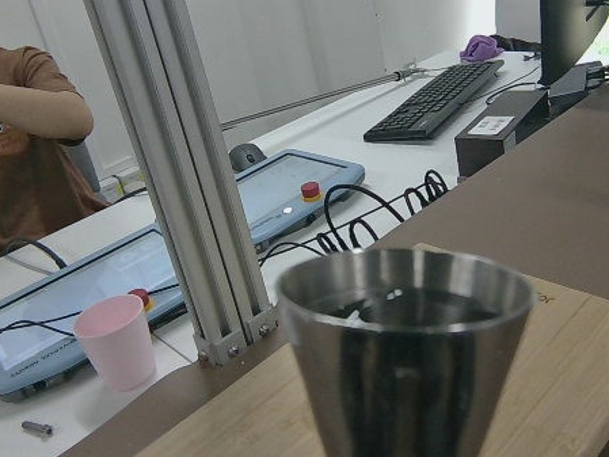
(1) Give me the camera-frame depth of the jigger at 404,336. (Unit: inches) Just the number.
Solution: 3.7
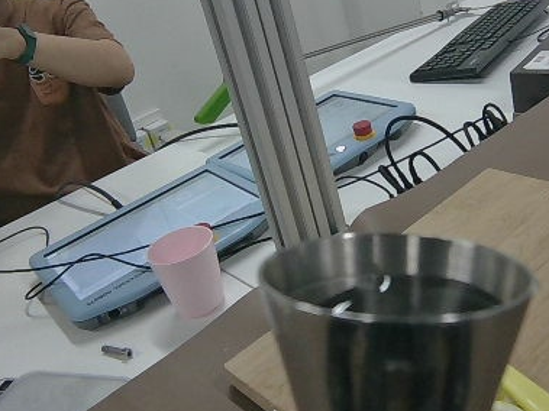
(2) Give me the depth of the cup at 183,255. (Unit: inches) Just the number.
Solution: 30.4
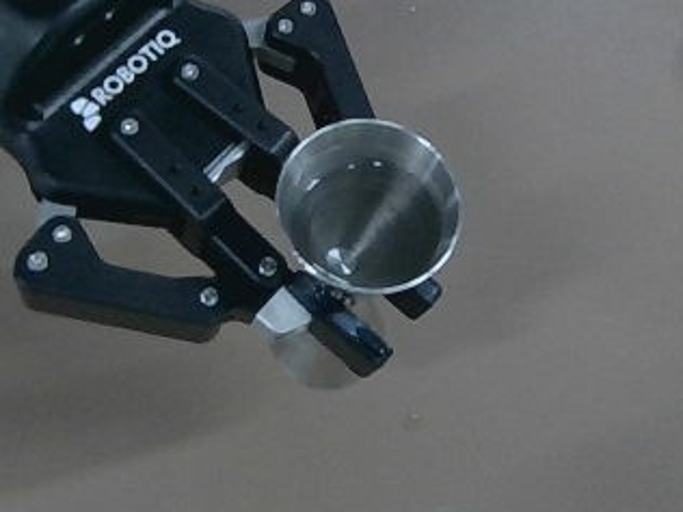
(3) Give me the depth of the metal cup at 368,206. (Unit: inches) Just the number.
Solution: 10.8
